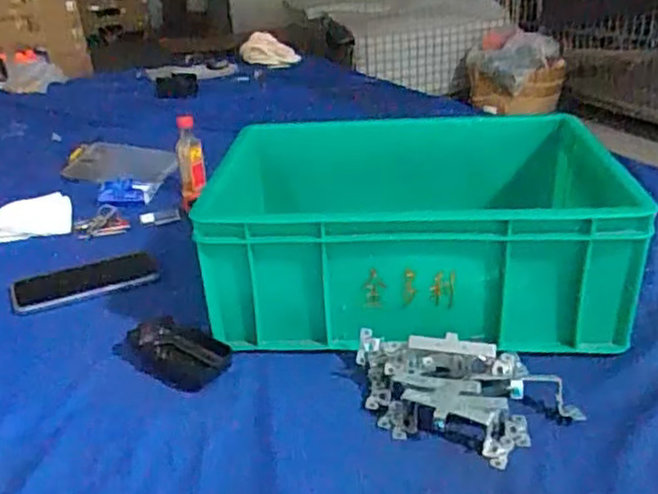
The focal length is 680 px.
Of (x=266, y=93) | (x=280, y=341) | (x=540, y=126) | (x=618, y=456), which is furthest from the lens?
(x=266, y=93)

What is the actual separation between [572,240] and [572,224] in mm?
16

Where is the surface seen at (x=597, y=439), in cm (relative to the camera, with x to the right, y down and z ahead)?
(20.5, 14.7, 52.5)

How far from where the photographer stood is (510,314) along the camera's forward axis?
0.62 metres

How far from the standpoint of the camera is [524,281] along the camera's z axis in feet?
1.99

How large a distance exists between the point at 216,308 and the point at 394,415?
19.7cm

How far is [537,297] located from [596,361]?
78 mm

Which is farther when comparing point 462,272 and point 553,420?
point 462,272

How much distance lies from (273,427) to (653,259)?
482 millimetres

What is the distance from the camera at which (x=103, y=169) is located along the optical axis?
1164mm

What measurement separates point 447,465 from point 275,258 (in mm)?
227

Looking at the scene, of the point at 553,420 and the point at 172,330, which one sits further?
the point at 172,330

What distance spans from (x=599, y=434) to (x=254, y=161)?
0.46 m

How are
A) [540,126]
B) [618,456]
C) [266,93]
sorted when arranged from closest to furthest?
[618,456], [540,126], [266,93]

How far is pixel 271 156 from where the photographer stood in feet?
2.64

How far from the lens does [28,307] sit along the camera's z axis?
2.389 ft

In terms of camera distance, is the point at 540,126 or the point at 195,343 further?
the point at 540,126

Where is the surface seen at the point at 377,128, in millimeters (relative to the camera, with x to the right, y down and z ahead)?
(58, -143, 823)

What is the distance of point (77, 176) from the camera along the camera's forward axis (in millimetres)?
1155

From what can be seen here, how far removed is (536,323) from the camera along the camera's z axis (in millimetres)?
625

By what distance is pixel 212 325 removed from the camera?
2.118 feet

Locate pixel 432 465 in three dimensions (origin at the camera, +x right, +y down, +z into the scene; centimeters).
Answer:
(7.8, 16.6, 51.7)

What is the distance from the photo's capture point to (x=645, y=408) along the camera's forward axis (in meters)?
0.55
